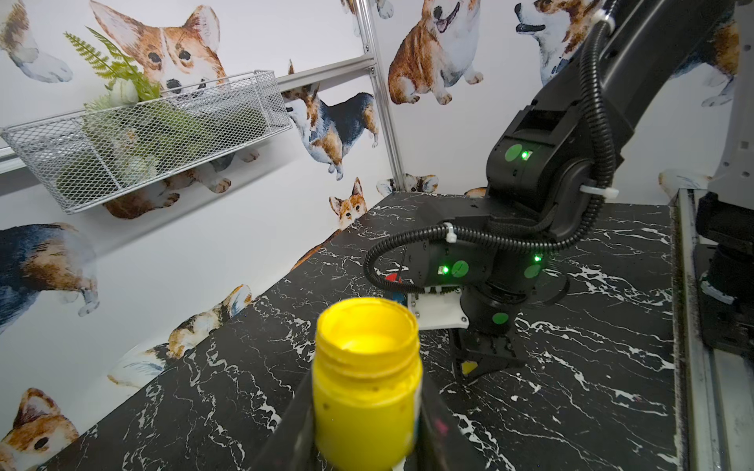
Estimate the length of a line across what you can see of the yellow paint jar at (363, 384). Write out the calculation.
True size: about 2.9 cm
Edge pixels: (313, 384), (420, 384)
Size in pixels = 420 - 313 = 107 px
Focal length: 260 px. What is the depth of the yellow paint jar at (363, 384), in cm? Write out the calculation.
Depth = focal length * true size / size in pixels = 260 * 2.9 / 107 = 7.0 cm
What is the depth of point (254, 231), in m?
0.683
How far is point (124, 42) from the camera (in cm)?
48.4
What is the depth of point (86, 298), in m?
0.482
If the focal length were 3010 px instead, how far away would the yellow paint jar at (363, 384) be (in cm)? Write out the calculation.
Depth = focal length * true size / size in pixels = 3010 * 2.9 / 107 = 81.6 cm
